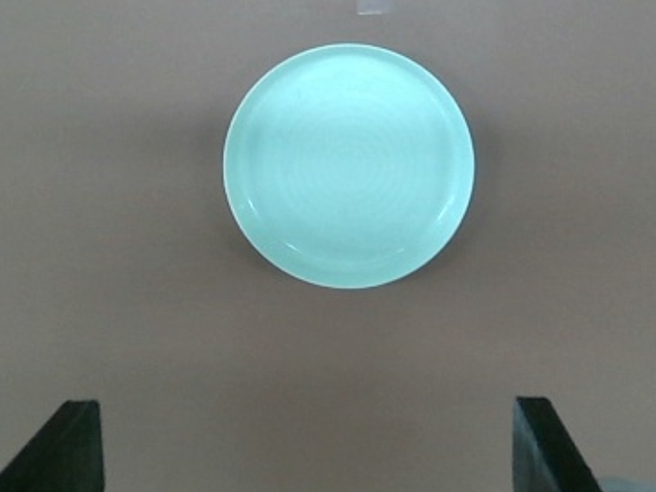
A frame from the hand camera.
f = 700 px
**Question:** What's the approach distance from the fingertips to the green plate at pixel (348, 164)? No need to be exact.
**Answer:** 0.37 meters

